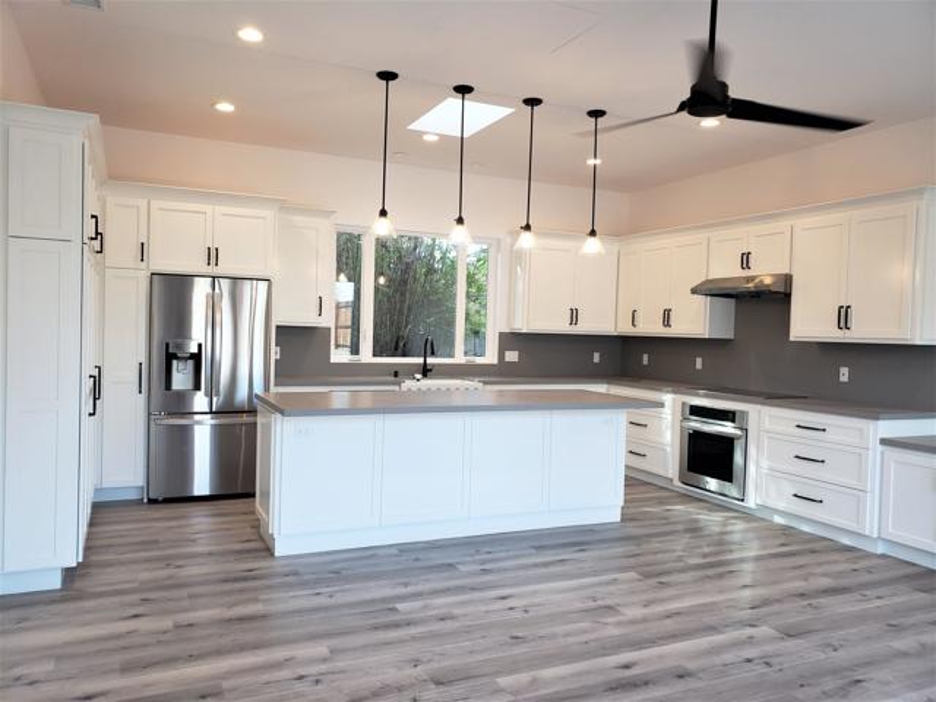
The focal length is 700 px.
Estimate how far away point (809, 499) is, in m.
5.112
